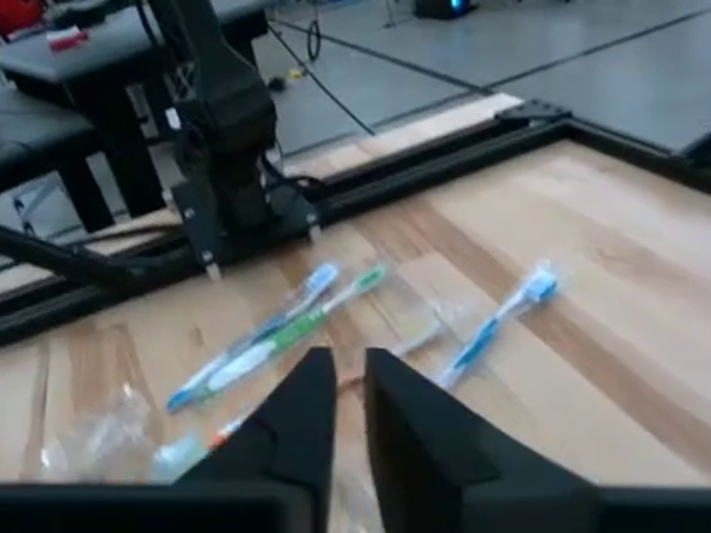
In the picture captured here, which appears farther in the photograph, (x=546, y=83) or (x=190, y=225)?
(x=546, y=83)

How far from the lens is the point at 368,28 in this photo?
516.9 centimetres

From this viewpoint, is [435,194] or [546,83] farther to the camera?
[546,83]

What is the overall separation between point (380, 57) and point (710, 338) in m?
4.28

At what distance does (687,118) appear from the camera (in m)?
2.64

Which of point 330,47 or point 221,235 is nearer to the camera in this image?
point 221,235

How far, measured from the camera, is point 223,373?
412 millimetres

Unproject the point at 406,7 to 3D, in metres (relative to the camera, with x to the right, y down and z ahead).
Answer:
(0.479, -2.512, 5.529)

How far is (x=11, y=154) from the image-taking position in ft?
2.56

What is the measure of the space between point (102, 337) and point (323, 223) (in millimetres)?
239

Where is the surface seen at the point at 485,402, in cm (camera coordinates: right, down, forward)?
(8.1, 8.6, 36.1)

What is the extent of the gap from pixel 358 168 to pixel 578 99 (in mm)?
2745

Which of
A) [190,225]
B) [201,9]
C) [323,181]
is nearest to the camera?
[201,9]

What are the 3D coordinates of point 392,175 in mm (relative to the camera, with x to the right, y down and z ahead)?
(38, -99, 615)

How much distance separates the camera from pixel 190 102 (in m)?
0.47

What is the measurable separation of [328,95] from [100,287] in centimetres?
344.3

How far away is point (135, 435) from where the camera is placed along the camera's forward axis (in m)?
0.38

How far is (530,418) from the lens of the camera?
0.35 metres

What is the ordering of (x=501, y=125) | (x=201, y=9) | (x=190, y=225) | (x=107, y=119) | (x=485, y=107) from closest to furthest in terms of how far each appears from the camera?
(x=201, y=9) → (x=190, y=225) → (x=501, y=125) → (x=485, y=107) → (x=107, y=119)

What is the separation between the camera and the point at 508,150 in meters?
0.63

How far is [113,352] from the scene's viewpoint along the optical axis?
45.7cm

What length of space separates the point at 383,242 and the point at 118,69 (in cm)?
59.6

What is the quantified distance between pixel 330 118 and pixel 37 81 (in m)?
2.50
